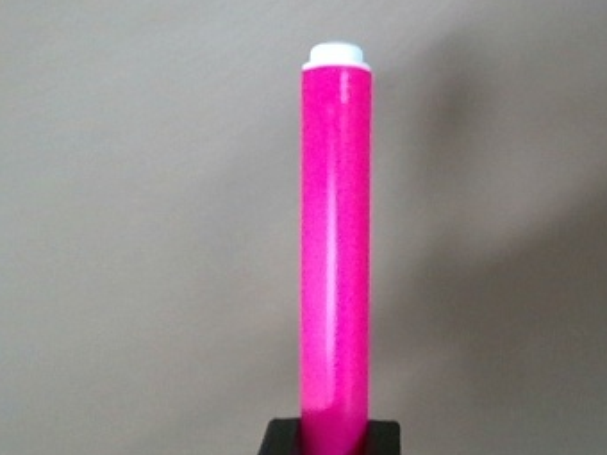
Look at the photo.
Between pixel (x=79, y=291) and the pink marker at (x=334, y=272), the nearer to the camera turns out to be the pink marker at (x=334, y=272).
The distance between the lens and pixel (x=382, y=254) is 9 inches.
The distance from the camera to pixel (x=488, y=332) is 9 inches.
